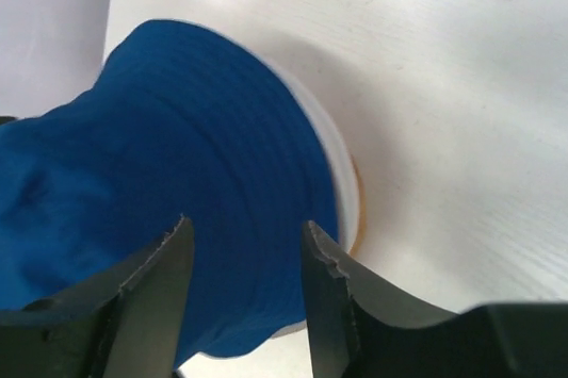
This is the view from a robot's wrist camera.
| TCP to the blue hat at (x=189, y=129) along tool axis | 7.2 centimeters |
| the blue hat at (x=189, y=129) left-right relation to gripper | Left |
